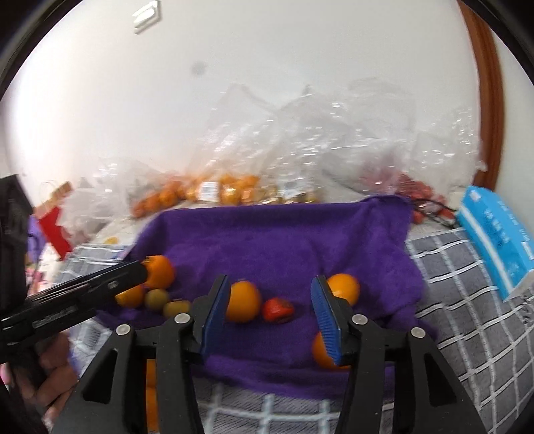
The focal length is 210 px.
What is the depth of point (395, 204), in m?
0.24
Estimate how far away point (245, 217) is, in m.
0.28
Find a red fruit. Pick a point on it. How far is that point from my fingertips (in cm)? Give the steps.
Where the fingertips would meet: at (272, 284), depth ≈ 12.9 cm
Red fruit: at (278, 310), depth ≈ 16.0 cm
Ahead = object depth - fingertip depth = 16.0 - 12.9 = 3.1 cm
Right of the fingertips ≈ 0.5 cm
Down from the fingertips ≈ 3.1 cm
Straight-line distance = √(ahead² + right² + down²) = √(3.1² + 0.5² + 3.1²) = 4.4 cm
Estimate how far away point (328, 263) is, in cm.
21.1
